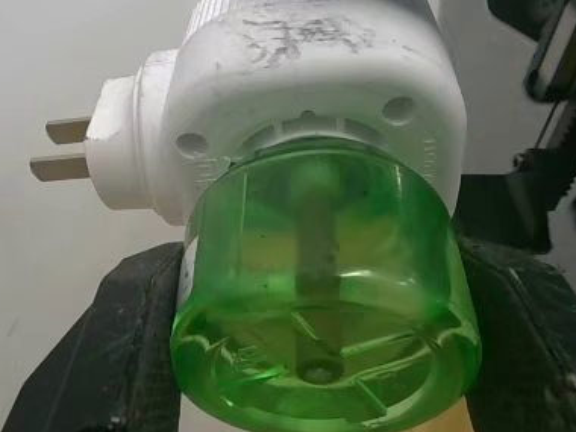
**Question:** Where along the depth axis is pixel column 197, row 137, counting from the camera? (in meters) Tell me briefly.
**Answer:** Measured from the camera, pixel column 197, row 137 is 0.092 meters away.

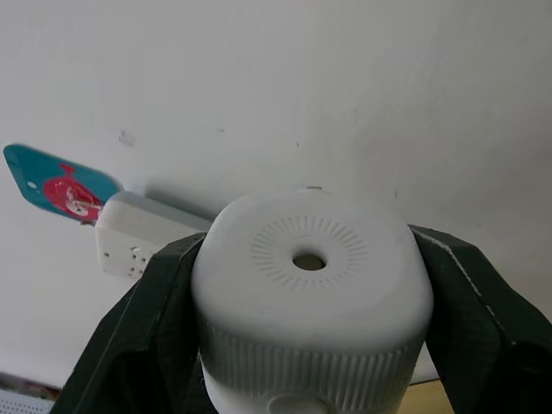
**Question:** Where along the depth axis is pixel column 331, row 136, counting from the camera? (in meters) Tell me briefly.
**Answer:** Measured from the camera, pixel column 331, row 136 is 0.161 meters away.

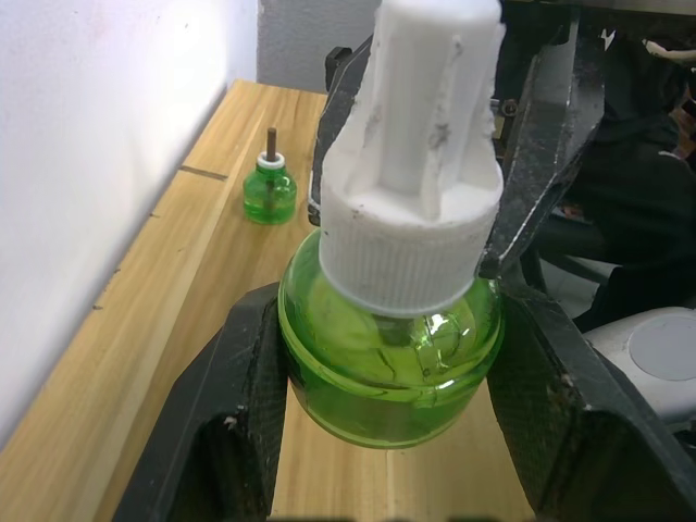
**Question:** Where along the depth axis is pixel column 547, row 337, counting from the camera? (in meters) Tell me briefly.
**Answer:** Measured from the camera, pixel column 547, row 337 is 0.067 meters away.

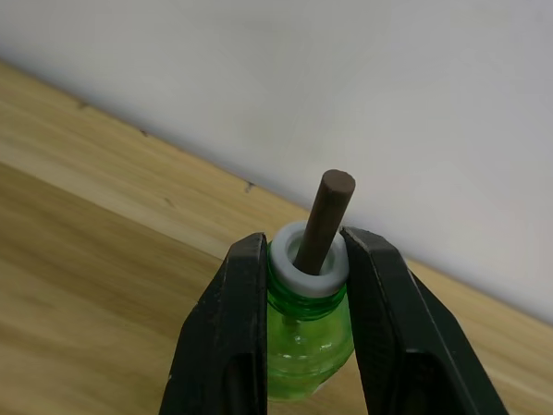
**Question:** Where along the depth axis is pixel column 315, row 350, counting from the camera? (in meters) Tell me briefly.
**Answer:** Measured from the camera, pixel column 315, row 350 is 0.096 meters away.

